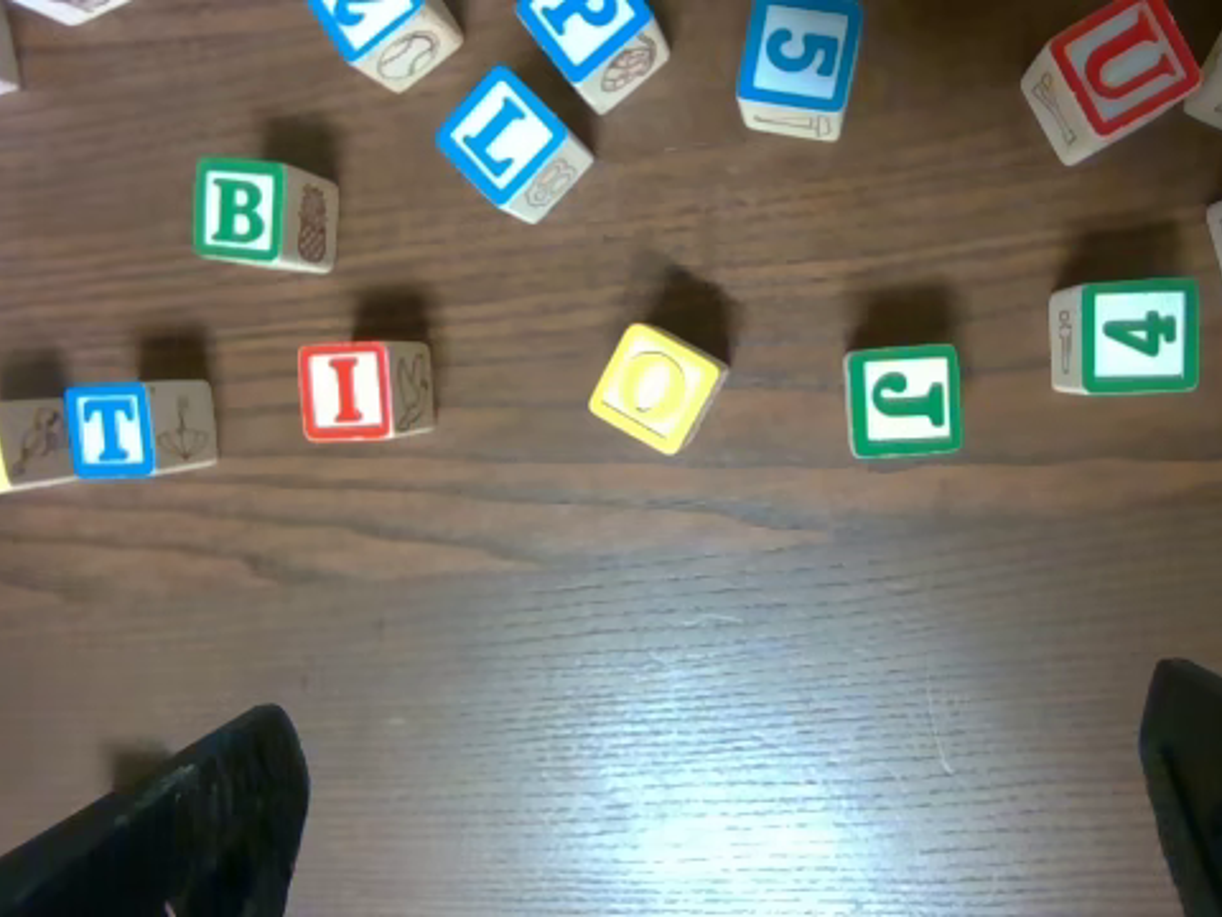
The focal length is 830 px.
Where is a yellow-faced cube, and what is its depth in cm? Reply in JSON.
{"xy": [663, 378], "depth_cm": 23.9}
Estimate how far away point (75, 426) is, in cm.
26.7
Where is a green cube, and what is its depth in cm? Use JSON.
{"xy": [266, 207], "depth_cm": 25.0}
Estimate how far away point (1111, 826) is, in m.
0.265
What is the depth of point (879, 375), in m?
0.231
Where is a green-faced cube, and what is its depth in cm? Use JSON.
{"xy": [1126, 332], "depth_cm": 22.1}
